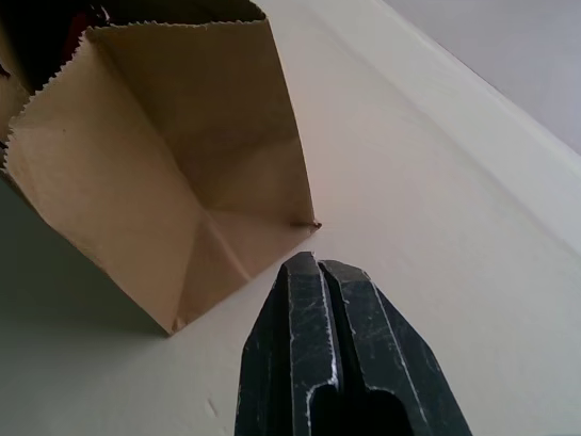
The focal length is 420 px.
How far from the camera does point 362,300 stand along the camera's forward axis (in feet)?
0.236

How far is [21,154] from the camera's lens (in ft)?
0.322

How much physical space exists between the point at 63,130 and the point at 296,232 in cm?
11.9

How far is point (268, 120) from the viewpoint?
0.150 meters

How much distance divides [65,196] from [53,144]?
1.5cm

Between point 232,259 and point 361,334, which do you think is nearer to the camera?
point 361,334

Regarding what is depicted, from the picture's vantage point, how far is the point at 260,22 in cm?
11.3

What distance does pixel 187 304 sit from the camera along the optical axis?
18.5 centimetres

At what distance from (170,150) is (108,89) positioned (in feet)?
0.118

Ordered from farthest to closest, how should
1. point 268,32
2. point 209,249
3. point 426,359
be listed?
point 209,249 > point 268,32 > point 426,359

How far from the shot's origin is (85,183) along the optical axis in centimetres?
11.6

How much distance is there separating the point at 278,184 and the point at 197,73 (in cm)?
6.6

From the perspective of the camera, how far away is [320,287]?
72 mm

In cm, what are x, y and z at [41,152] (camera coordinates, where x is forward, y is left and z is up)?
(10.1, 6.1, 1.6)

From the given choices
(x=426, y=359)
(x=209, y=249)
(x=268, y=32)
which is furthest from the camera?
(x=209, y=249)

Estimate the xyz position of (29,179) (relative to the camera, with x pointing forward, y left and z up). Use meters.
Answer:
(0.101, 0.064, 0.009)

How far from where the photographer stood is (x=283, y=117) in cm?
14.9

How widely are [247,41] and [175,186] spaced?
0.065m

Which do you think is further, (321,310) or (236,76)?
(236,76)

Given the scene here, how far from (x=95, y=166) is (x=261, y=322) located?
0.078 m

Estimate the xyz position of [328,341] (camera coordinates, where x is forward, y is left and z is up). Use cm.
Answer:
(6.3, -0.6, -1.9)

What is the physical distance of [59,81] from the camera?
103 mm

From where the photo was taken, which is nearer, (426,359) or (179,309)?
(426,359)
